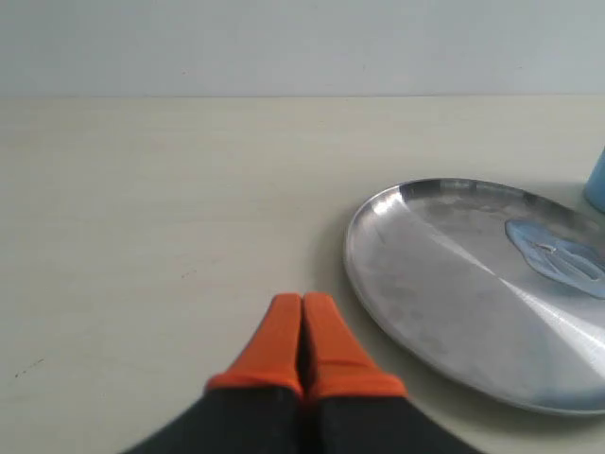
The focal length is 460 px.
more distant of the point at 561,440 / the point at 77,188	The point at 77,188.
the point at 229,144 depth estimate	52.9 cm.
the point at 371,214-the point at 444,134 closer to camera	The point at 371,214.
